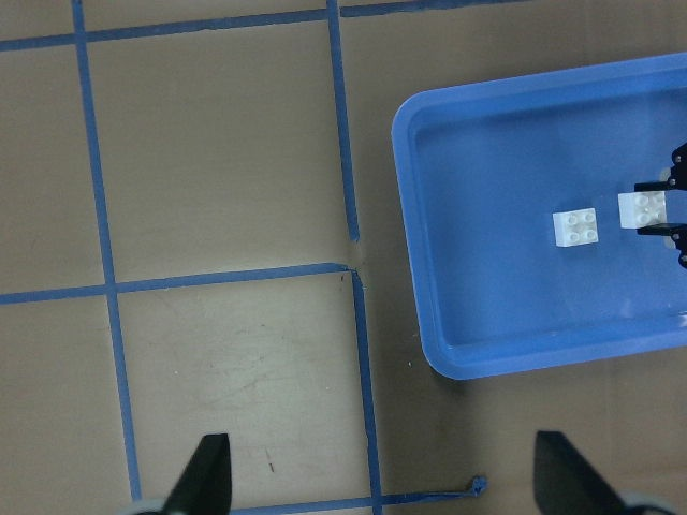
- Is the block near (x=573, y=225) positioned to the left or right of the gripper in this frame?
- I'd say right.
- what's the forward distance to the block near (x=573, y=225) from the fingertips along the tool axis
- That'd be 12.2 inches.
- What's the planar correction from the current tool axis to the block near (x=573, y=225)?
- Move the gripper 7.7 inches right and 2.1 inches up.
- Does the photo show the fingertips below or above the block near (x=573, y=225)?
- In the photo, the fingertips are below the block near (x=573, y=225).
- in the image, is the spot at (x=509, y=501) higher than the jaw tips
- No.
